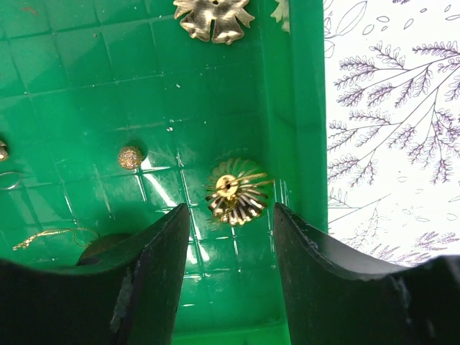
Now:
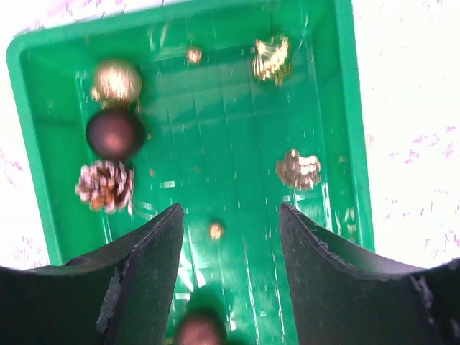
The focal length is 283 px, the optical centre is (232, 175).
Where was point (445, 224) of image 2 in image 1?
[437, 107]
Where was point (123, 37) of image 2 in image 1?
out of view
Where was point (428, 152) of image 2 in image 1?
out of view
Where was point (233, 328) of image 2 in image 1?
hidden
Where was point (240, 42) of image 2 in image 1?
out of view
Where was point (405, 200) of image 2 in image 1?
[384, 68]
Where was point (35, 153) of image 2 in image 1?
out of view
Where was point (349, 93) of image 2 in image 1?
out of view
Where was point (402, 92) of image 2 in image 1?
out of view
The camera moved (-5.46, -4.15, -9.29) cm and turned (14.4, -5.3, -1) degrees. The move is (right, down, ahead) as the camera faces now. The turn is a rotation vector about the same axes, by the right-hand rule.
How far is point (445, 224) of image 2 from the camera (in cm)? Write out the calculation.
In image 1: (437, 107)
Lens distortion: small
Corrected for the turn = (437, 107) rotated by (-14.4, 5.3, 1) degrees = (474, 181)
Parallax in y = 181 - 224 = -43 px
Pixels from centre = 181 - 175 = 6 px
Depth = (focal length · move down - pixels from centre · move ahead) / parallax = (283 · (-4.15) - 6 · (-9.29)) / (-43) = (-1174.45 - (-55.74)) / (-43) = -1118.71 / (-43) = 26.0 cm
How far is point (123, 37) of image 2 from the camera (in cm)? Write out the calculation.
In image 1: out of view, so can't triangulate
Depth ≈ 20.9 cm
